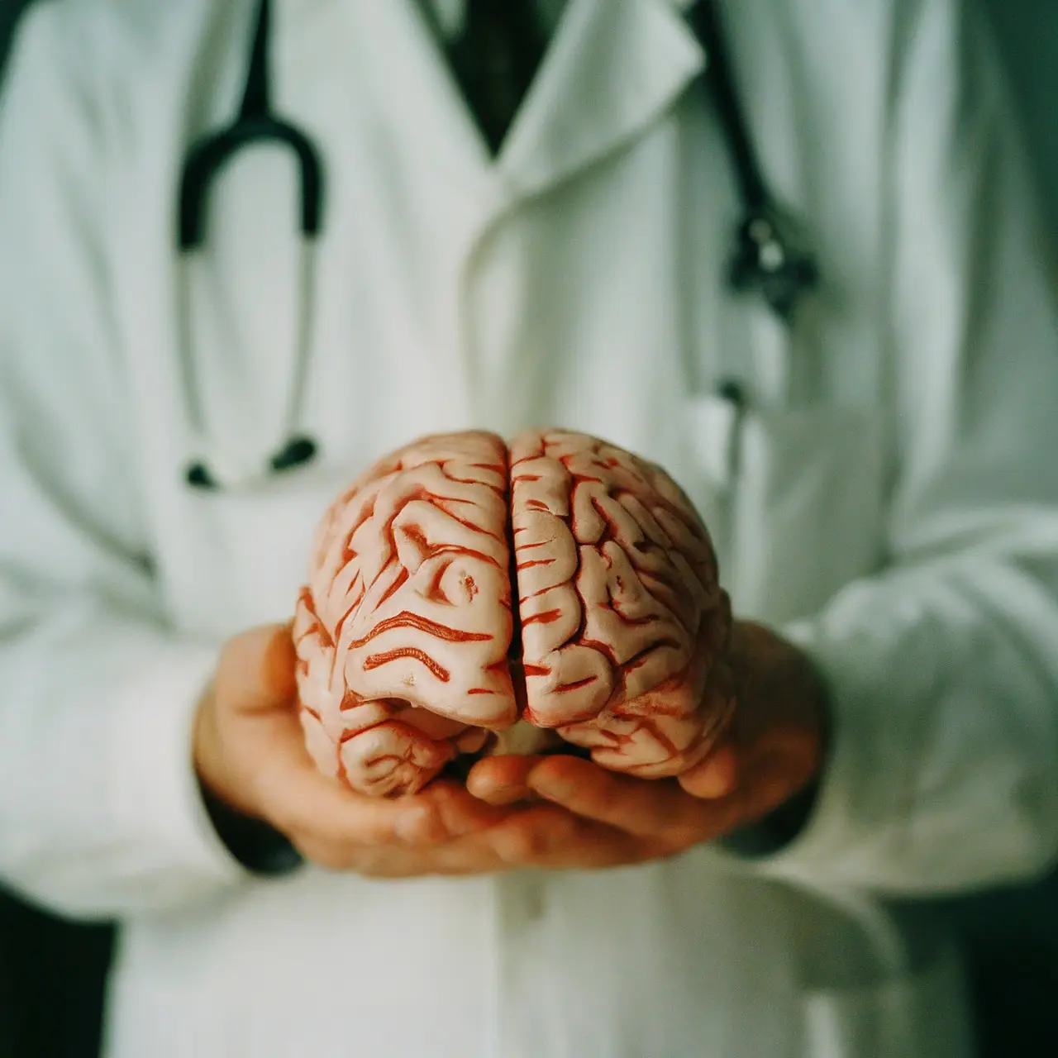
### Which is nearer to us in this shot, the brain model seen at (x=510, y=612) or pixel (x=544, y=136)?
The brain model seen at (x=510, y=612)

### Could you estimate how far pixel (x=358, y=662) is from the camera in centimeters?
46.4 centimeters

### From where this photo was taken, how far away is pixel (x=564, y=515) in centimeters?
47.7 centimeters

